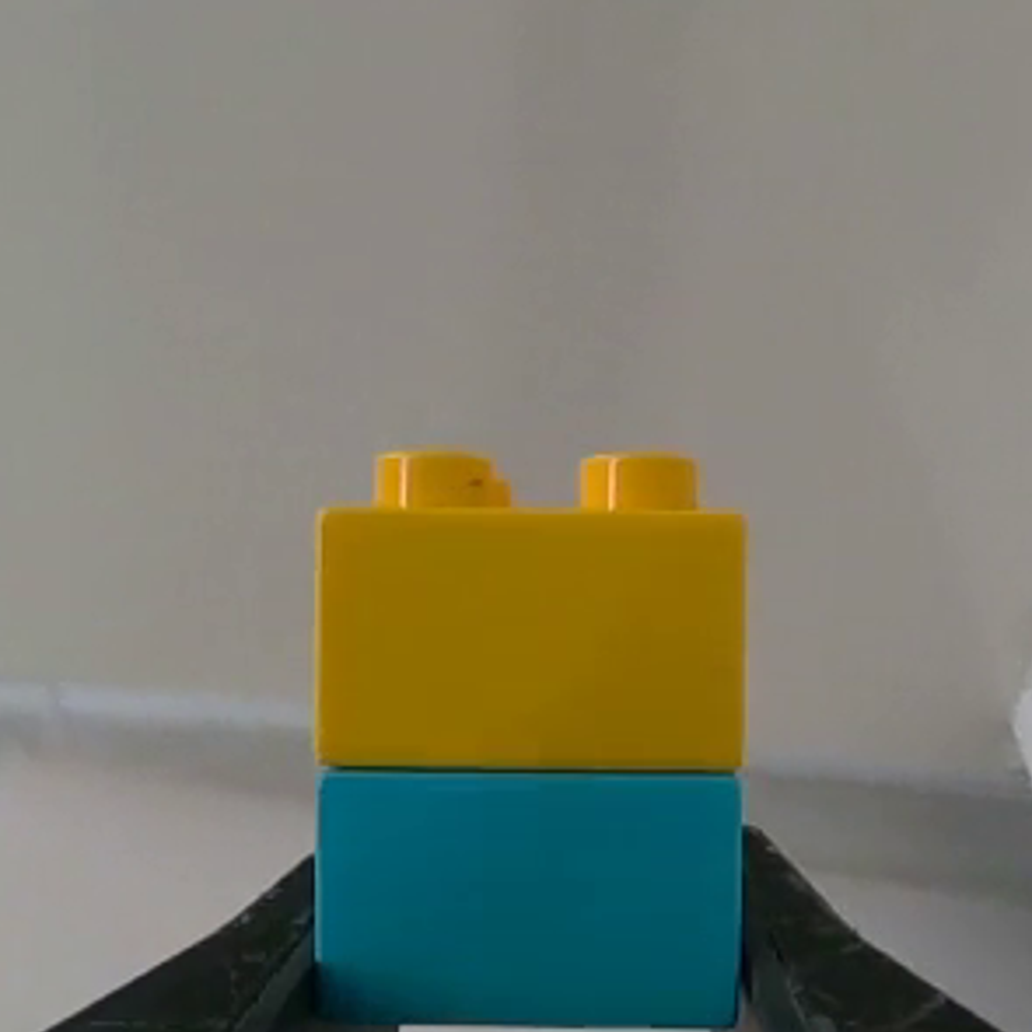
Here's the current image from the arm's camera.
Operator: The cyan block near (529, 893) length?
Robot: 32 mm
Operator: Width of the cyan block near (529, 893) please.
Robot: 18 mm
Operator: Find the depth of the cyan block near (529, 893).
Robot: 102 mm
